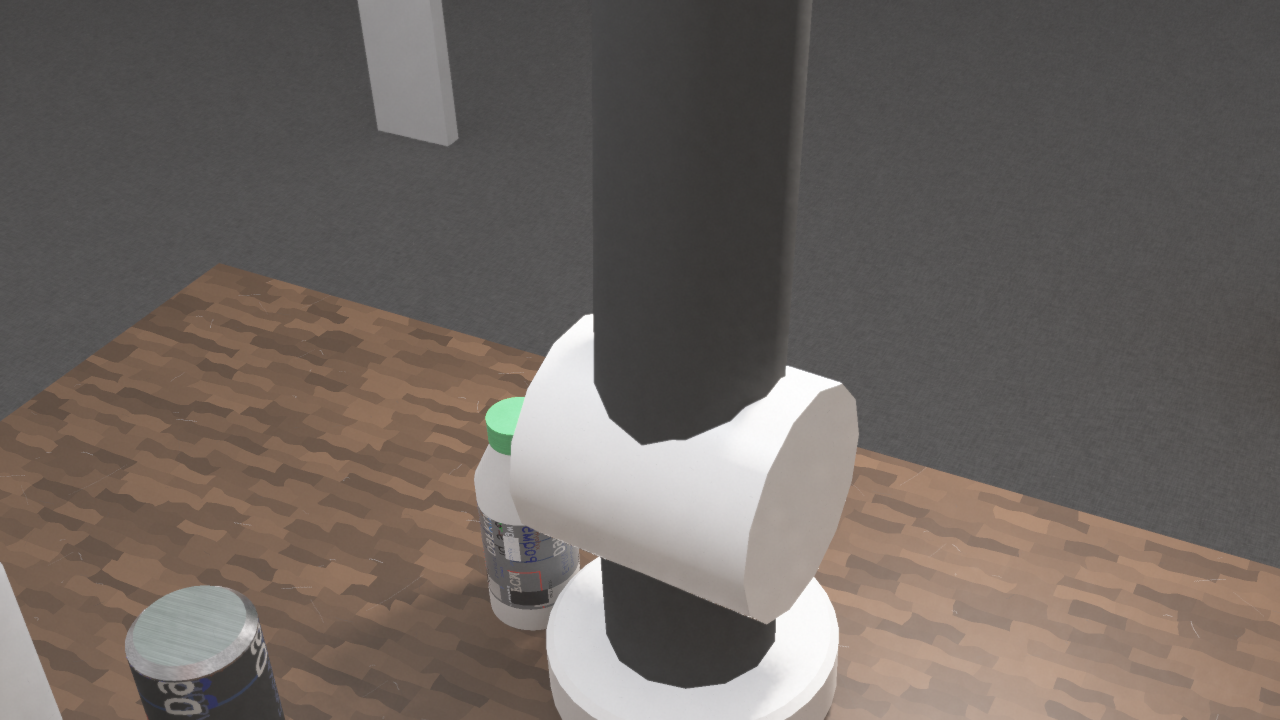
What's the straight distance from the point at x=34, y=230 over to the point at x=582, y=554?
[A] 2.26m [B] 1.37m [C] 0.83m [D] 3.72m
A

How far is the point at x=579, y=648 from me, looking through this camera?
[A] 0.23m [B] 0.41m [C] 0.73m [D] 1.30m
C

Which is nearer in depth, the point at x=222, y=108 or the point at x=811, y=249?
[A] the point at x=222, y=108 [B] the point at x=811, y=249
B

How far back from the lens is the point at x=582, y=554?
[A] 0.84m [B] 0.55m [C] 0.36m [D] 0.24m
A

